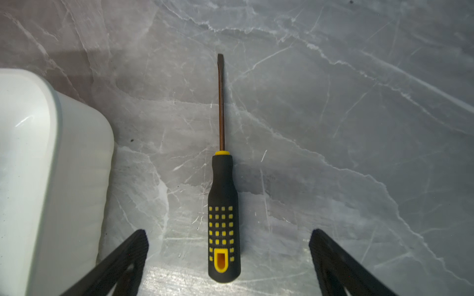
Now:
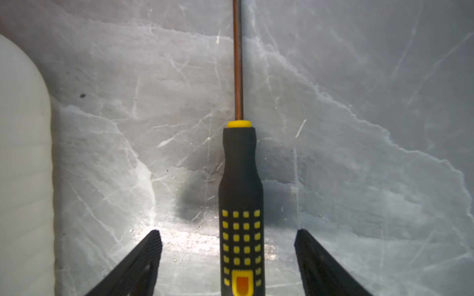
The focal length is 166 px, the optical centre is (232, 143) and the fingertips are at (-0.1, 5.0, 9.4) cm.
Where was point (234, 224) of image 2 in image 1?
[216, 215]
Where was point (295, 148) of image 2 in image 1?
[261, 169]
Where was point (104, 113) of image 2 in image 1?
[142, 150]
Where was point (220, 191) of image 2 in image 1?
[208, 195]
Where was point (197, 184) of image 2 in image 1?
[196, 196]
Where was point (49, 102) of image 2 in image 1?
[113, 144]
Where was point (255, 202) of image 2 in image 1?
[230, 200]
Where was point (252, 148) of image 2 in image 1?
[229, 168]
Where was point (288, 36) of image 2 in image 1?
[252, 102]
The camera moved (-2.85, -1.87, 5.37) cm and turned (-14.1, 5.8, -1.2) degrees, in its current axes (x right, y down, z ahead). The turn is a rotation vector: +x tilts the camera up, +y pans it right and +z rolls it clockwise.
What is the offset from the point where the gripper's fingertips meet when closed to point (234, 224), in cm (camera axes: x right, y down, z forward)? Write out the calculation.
Match in image 1: (216, 215)
Lens distortion: small
Without the rotation = (216, 215) rotated by (14.1, -5.8, 1.2) degrees = (199, 170)
Disparity in y = 170 - 224 = -54 px
Pixels from centre = 170 - 143 = 27 px
Depth = (focal length * move down - pixels from centre * move ahead) / disparity = (166 * (-1.87) - 27 * 5.37) / (-54) = (-310.42 - 144.99) / (-54) = -455.41 / (-54) = 8.4 cm
Right of the camera ~ 0.1 cm
Down from the camera ~ 3.8 cm
From the fingertips = (right, down, depth) - fingertips = (0.1, 3.8, 8.4) - (-0.1, 5.0, 9.4) = (0.2, -1.2, -1.0) cm
Between the fingers? maybe
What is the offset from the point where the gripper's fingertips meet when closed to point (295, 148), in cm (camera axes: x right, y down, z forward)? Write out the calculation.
Match in image 1: (261, 169)
Lens distortion: small
Without the rotation = (261, 169) rotated by (14.1, -5.8, 1.2) degrees = (244, 128)
Disparity in x = 244 - 295 = -51 px
Pixels from centre = 244 - 232 = 12 px
Depth = (focal length * move right - pixels from centre * move ahead) / disparity = (166 * (-2.85) - 12 * 5.37) / (-51) = (-473.1 - 64.44) / (-51) = -537.54 / (-51) = 10.5 cm
Right of the camera = (x - centre x) * depth / focal length = (295 - 232) * 10.5 / 166 = 4.0 cm
Down from the camera = (y - centre y) * depth / focal length = (148 - 143) * 10.5 / 166 = 0.3 cm
From the fingertips = (right, down, depth) - fingertips = (4.0, 0.3, 10.5) - (-0.1, 5.0, 9.4) = (4.1, -4.7, 1.1) cm
Between the fingers? no
